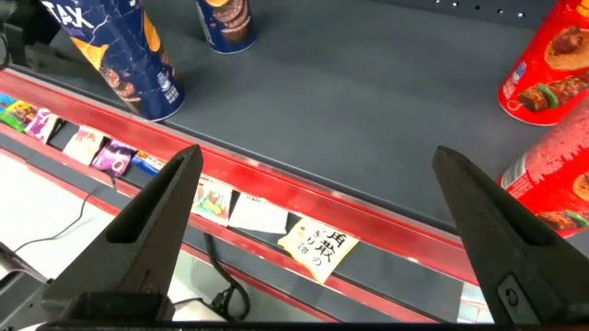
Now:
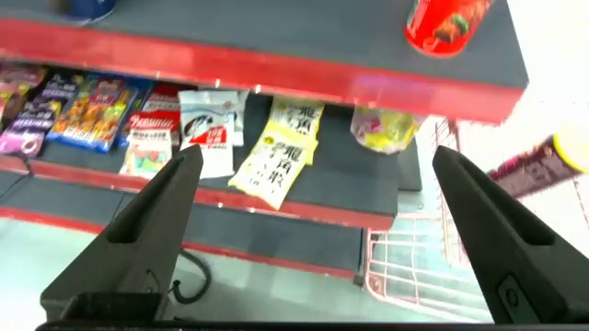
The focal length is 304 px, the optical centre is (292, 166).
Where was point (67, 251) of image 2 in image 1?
hidden
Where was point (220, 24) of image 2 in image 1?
[278, 140]
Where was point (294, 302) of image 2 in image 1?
out of view
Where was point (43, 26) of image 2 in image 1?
[121, 115]
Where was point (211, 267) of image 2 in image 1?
[251, 298]
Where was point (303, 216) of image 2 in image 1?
[348, 295]
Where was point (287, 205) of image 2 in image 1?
[333, 279]
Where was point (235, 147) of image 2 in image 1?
hidden
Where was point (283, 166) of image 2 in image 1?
[336, 238]
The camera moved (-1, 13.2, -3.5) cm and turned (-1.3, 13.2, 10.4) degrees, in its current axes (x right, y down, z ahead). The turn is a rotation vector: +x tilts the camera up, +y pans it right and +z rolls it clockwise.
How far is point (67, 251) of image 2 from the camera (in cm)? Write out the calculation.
In image 1: hidden, so can't triangulate
Estimated depth ≈ 110.3 cm
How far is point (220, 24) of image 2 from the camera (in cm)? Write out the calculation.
In image 1: (278, 140)
Lens distortion: small
Without the rotation = (278, 140) rotated by (1.3, -13.2, -10.4) degrees = (201, 141)
Disparity in y = 141 − 24 = 117 px
Pixels from centre = 141 − 166 = -25 px
Depth = (focal length × move down − pixels from centre × move ahead) / disparity = (304 × 13.2 − (-25) × (-3.5)) / 117 = (4012.8 − 87.5) / 117 = 3925.3 / 117 = 33.5 cm
